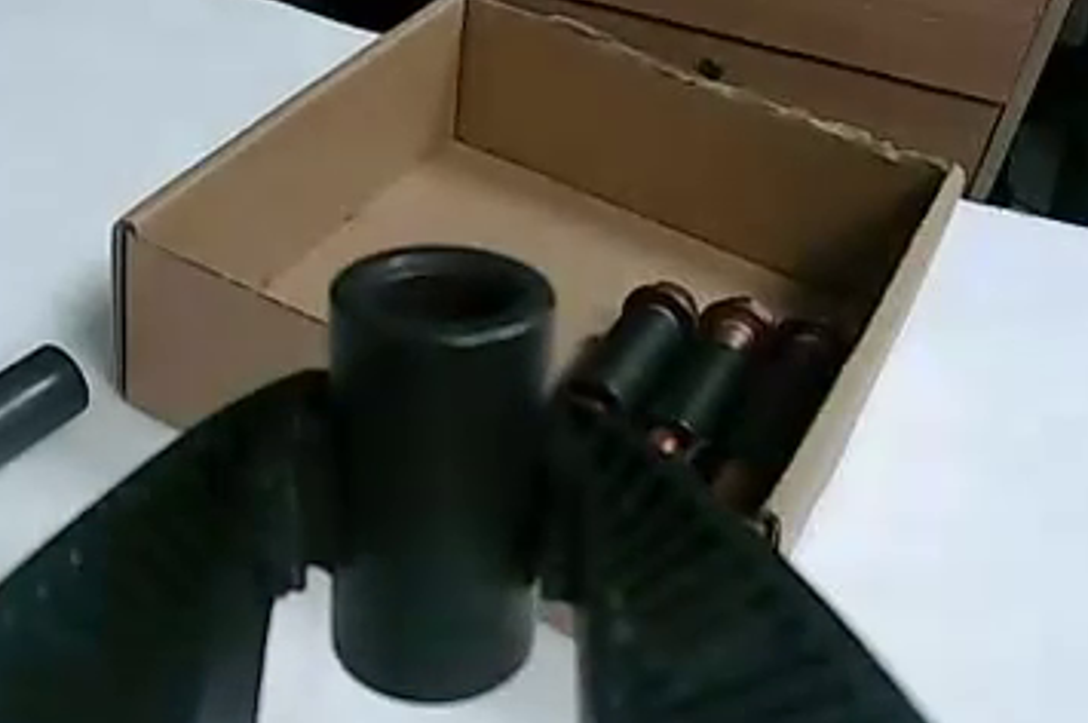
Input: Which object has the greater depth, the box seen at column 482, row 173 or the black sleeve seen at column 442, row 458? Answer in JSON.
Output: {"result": "box"}
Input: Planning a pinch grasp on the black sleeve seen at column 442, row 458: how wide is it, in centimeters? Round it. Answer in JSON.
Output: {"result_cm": 2}
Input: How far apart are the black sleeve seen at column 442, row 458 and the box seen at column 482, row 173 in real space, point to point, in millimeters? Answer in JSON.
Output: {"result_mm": 304}
